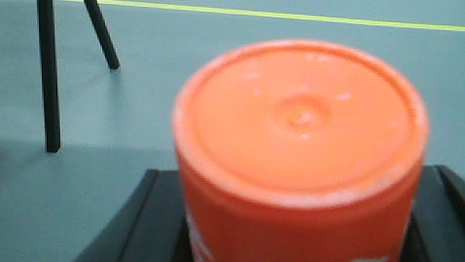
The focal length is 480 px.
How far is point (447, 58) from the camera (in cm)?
232.4
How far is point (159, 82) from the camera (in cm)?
205.3
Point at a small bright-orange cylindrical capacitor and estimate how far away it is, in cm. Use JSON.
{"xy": [300, 134], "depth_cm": 8.2}
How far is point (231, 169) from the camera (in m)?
0.075
